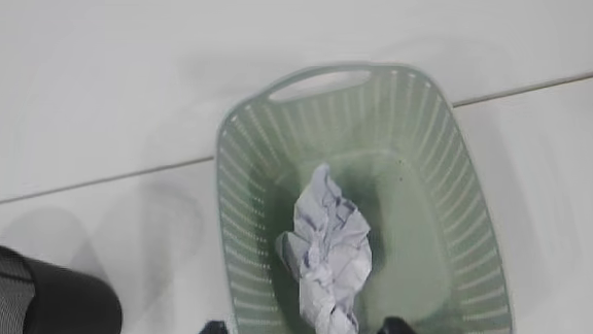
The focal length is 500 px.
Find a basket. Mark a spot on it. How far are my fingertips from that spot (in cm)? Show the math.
Where the fingertips would meet: at (299, 333), depth ~ 12.1 cm
Basket: at (379, 123), depth ~ 36.9 cm
Forward = object depth - fingertip depth = 36.9 - 12.1 = 24.8 cm
Right of the fingertips ~ 5.6 cm
Down from the fingertips ~ -10.2 cm
Straight-line distance = sqrt(forward**2 + right**2 + down**2) = sqrt(24.8**2 + 5.6**2 + (-10.2)**2) = 27.4 cm
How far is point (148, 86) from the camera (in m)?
0.450
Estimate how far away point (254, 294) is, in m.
0.334
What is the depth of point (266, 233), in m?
0.386
